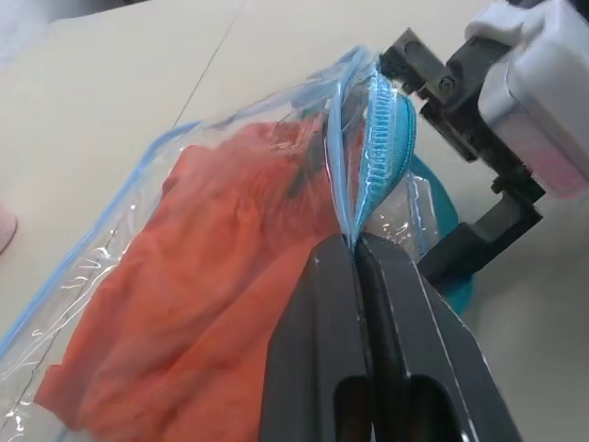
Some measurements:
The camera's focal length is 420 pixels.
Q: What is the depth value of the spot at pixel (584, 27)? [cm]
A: 10.5 centimetres
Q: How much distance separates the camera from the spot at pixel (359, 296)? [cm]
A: 7.1 centimetres
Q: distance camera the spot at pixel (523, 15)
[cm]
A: 11.9 centimetres
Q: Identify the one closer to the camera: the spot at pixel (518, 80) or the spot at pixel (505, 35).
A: the spot at pixel (518, 80)
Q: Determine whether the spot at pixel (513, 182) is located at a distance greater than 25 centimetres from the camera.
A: nope
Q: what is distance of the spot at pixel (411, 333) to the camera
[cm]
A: 6.1 centimetres
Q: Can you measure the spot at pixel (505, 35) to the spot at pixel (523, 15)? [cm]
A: 0.8 centimetres
